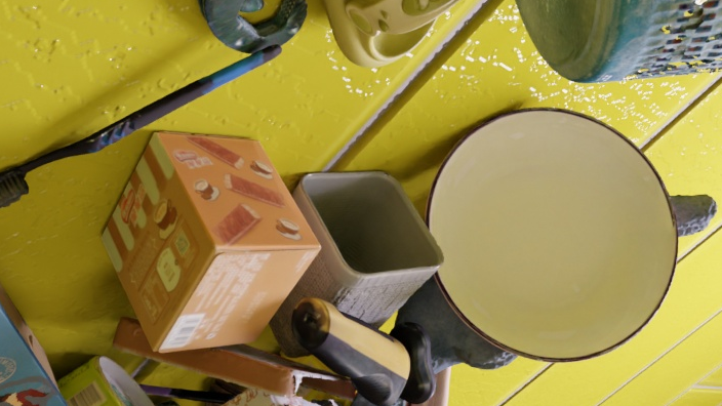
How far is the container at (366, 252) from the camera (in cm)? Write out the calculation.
Opposite edges: (307, 173), (306, 355)
Real size ≈ 13.2 cm
Size in the image = sqrt((307 - 306)^2 + (355 - 173)^2) = 182 px
Focal length ≈ 940 px
Distance = focal length * real size / size in the image = 940 * 13.2 / 182 = 68.2 cm
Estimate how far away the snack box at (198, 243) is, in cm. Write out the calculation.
Opposite edges: (201, 134), (201, 349)
Real size ≈ 13.1 cm
Size in the image = 349 - 134 = 215 px
Distance = focal length * real size / size in the image = 940 * 13.1 / 215 = 57.3 cm
